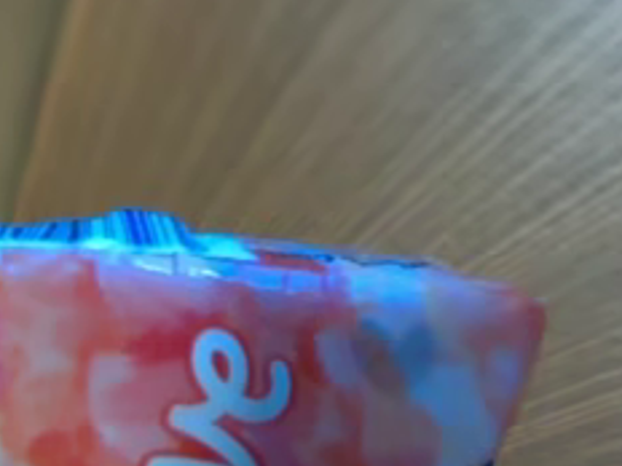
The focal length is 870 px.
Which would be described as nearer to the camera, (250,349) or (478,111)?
(250,349)

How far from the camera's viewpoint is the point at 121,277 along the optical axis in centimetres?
5.9

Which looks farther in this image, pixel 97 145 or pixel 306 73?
pixel 97 145

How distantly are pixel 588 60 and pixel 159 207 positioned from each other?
217mm

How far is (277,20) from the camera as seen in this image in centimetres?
25.9

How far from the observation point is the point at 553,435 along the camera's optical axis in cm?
26.7

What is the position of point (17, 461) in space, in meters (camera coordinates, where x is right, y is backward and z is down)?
(-0.020, -0.058, 0.016)

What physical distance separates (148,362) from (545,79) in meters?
0.166

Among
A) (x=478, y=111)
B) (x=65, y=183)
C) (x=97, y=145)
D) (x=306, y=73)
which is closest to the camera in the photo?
(x=478, y=111)

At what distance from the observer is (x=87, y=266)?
5.8 cm

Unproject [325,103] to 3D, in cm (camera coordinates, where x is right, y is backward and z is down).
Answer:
(0.3, -26.3, -3.8)

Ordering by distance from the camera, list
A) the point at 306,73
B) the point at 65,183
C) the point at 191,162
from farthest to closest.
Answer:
the point at 65,183 > the point at 191,162 > the point at 306,73

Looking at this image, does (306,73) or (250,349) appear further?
(306,73)

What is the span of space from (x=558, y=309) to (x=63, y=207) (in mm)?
295

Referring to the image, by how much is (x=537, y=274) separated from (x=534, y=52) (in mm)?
61

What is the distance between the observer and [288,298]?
62 millimetres

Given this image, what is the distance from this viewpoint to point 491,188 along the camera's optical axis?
235 mm

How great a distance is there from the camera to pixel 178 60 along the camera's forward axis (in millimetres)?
307

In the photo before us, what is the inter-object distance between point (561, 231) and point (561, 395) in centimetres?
5.3

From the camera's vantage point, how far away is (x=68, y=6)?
345 mm

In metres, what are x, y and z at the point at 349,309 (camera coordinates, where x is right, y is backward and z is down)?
(0.002, -0.063, 0.005)

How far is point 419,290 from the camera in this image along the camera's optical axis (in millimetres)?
66

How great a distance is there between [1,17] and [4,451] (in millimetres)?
313
